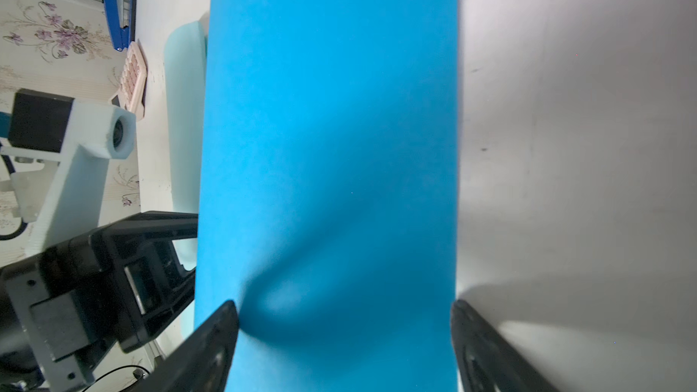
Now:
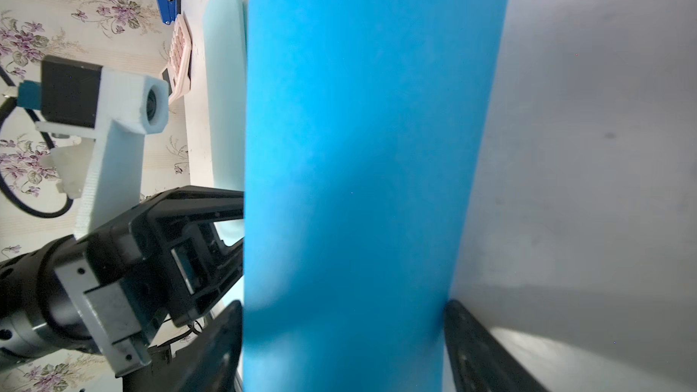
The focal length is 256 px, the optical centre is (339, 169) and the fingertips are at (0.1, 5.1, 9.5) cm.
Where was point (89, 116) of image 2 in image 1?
[56, 142]
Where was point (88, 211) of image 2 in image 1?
[43, 231]
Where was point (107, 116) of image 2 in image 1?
[73, 142]
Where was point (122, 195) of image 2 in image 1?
[80, 218]
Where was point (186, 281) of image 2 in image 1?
[138, 300]
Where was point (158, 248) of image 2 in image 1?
[111, 265]
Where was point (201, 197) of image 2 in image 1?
[159, 218]
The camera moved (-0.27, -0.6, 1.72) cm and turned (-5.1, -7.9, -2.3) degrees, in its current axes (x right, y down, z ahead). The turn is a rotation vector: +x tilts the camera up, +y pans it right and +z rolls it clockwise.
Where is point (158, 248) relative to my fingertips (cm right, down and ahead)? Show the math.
Match in image 1: (111, 265)
Lens distortion: small, but non-square pixels can throw off triangulation
Depth ≈ 13.8 cm
Right of the camera ≈ -9.8 cm
Down from the camera ≈ 4.0 cm
Offset = (right, down, depth) - fingertips = (-9.8, 4.0, 13.8) - (0.1, 5.1, 9.5) = (-9.9, -1.1, 4.3) cm
Is that point where the fingertips would close? no
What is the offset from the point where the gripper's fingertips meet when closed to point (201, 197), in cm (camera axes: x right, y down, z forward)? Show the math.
Match in image 1: (159, 218)
Lens distortion: small
With the camera's turn undone = (159, 218) rotated by (5.1, 7.9, 2.3) degrees = (208, 186)
Shift in y = 186 - 197 = -11 px
Pixels from centre = 186 - 169 = 17 px
Depth = (focal length × move down - pixels from centre × move ahead) / shift = (256 × (-0.6) - 17 × 1.72) / (-11) = (-153.6 - 29.24) / (-11) = -182.84 / (-11) = 16.6 cm
Right of the camera = (x - centre x) × depth / focal length = (201 - 339) × 16.6 / 256 = -8.9 cm
Down from the camera = (y - centre y) × depth / focal length = (197 - 169) × 16.6 / 256 = 1.8 cm
Offset = (right, down, depth) - fingertips = (-8.9, 1.8, 16.6) - (0.1, 5.1, 9.5) = (-9.0, -3.3, 7.1) cm
Is that point where the fingertips would close? no
